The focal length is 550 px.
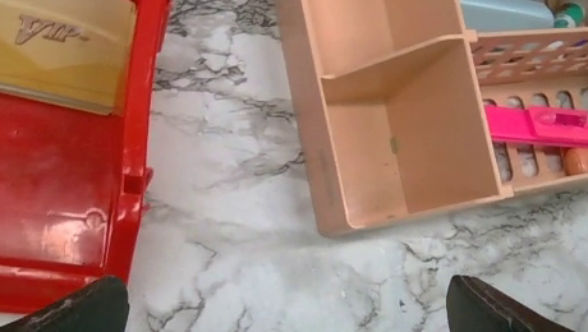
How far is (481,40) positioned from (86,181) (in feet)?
0.702

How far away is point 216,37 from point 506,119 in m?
0.192

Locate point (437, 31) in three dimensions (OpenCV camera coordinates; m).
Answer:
(0.076, -0.070, 0.296)

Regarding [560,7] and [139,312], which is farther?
[560,7]

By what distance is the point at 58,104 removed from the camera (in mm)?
288

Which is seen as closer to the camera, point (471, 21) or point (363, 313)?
point (363, 313)

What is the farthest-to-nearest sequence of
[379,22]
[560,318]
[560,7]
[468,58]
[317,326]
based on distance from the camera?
[560,7] > [560,318] > [379,22] > [317,326] > [468,58]

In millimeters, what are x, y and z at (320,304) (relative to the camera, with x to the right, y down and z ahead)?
(15, 81, 316)

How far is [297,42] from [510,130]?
153mm

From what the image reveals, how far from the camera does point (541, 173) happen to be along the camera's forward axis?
38.2 cm

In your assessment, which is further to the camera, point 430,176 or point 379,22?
point 379,22

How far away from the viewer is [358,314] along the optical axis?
0.321 meters

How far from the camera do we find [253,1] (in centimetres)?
34.6

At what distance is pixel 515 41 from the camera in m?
0.299

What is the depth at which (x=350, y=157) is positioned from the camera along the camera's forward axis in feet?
1.108

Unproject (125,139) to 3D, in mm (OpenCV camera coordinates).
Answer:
(-67, -10, 225)

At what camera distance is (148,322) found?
0.285 metres

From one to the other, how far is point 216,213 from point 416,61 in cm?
13.5

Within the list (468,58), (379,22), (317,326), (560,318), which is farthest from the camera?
(560,318)

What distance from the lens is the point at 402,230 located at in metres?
0.343

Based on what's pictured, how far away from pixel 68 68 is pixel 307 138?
0.130 meters

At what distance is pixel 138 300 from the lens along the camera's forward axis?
28.6 centimetres

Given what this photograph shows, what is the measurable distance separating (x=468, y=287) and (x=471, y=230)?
0.242 metres
